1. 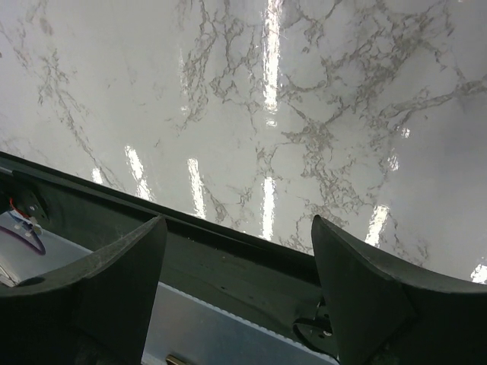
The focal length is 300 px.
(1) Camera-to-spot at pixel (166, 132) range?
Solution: ~25.1 cm.
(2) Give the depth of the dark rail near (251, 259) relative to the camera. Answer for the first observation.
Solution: ~30.2 cm.
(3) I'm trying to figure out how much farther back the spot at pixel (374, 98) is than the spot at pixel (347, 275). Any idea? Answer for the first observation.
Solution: ~6.5 cm.
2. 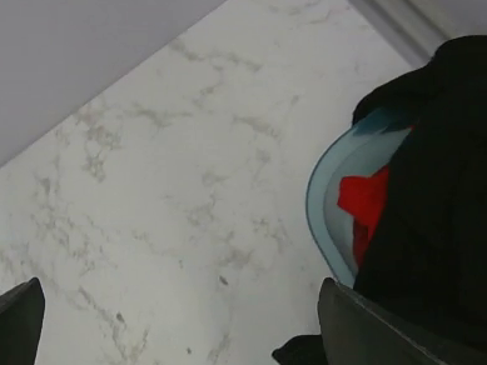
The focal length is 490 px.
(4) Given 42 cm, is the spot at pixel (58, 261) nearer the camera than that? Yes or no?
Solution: No.
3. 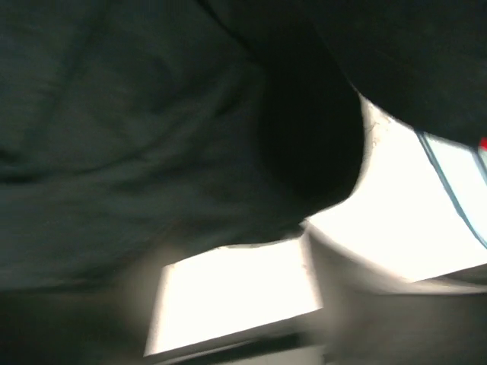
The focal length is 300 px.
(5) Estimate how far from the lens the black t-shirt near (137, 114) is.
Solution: ~19.5 cm.
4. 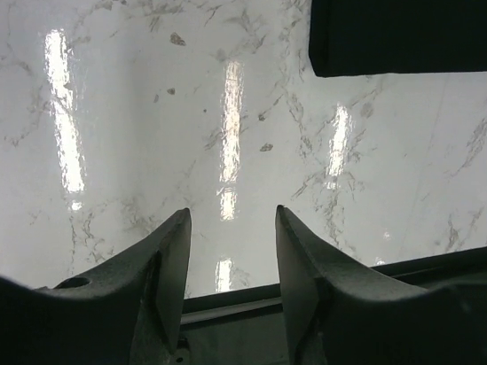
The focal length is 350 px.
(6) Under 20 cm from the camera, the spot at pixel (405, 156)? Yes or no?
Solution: No.
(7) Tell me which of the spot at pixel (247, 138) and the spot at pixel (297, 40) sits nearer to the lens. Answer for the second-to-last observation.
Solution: The spot at pixel (297, 40).
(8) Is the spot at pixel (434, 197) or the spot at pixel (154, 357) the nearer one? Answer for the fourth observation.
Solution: The spot at pixel (154, 357).
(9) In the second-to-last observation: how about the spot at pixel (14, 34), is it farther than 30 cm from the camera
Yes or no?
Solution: No.
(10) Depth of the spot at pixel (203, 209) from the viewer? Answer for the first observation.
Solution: ~29.0 cm.
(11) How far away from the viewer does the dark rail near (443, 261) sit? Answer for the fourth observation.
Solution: ~41.4 cm.
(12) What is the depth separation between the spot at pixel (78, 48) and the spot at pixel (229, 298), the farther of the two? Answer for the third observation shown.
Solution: ~8.3 cm.
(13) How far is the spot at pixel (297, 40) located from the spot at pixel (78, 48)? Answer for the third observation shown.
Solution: ~13.5 cm.
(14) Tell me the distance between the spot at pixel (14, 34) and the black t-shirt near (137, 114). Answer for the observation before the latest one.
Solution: ~9.2 cm.
